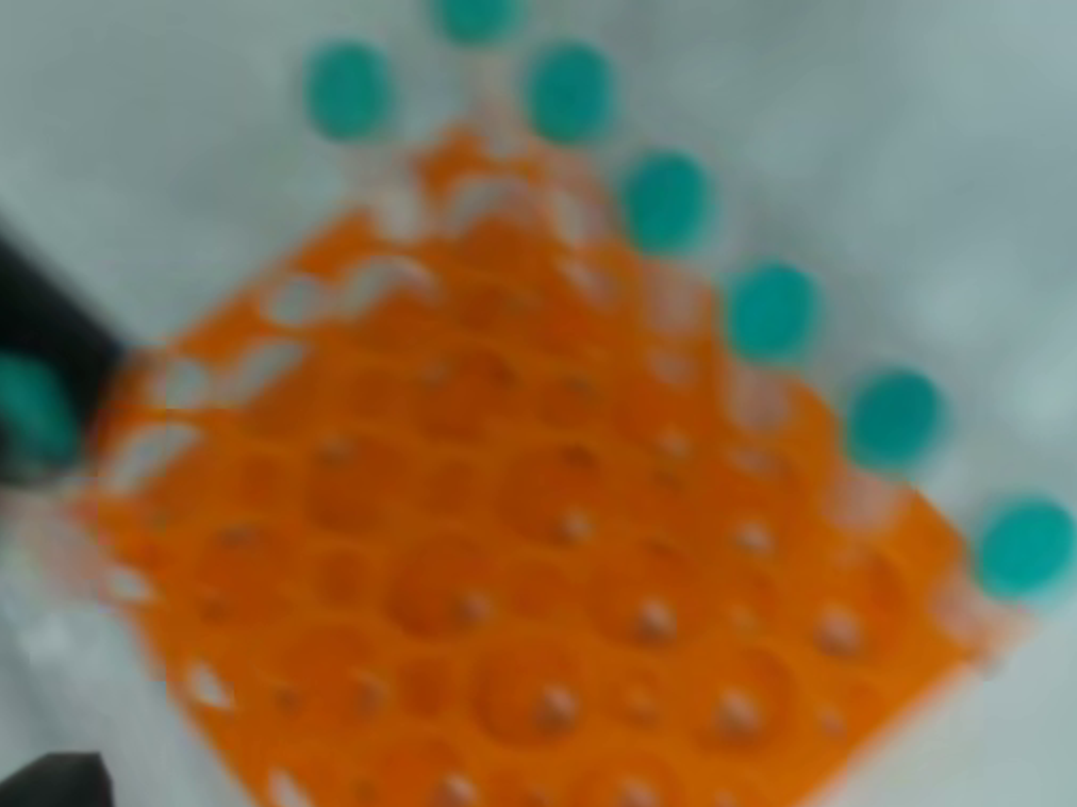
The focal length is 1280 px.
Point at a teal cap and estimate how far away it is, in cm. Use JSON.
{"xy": [350, 96], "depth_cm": 41.4}
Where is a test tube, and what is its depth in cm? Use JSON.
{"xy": [771, 299], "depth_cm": 36.7}
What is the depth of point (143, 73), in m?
0.42
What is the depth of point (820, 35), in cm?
42.5
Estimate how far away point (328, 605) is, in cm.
33.3
